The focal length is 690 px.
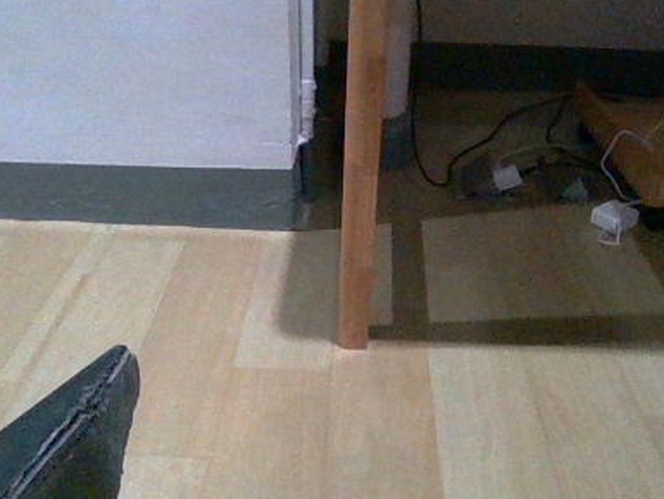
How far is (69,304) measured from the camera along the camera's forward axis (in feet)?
3.171

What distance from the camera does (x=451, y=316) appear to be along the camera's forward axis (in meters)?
0.956

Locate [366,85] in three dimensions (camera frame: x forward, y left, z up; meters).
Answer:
(0.705, -0.036, 0.169)

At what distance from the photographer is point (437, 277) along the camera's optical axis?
3.385 feet

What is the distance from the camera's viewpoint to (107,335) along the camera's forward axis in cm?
91.4

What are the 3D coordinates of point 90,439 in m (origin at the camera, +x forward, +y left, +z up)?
(0.085, 0.030, -0.023)

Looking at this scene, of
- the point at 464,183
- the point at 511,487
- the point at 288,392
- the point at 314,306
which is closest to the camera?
the point at 511,487

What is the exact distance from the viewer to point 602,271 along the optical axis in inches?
41.37

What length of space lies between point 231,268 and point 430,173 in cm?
46.1

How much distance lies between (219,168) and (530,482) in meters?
0.620

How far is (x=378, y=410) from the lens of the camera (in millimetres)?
811

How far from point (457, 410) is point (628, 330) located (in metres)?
0.298

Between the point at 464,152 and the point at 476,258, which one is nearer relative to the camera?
the point at 476,258

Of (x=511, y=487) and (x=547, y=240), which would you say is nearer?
(x=511, y=487)

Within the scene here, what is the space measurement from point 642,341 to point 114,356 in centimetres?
94.4

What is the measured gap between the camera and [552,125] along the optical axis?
1497 millimetres

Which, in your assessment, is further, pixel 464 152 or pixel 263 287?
pixel 464 152

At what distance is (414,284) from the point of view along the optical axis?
1018 millimetres

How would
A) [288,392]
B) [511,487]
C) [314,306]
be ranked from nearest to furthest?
[511,487]
[288,392]
[314,306]

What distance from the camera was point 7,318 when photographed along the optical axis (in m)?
0.941

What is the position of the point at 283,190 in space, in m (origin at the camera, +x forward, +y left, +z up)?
(1.077, 0.075, 0.092)

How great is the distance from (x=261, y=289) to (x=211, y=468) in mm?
316

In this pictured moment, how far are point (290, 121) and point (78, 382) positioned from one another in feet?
3.076
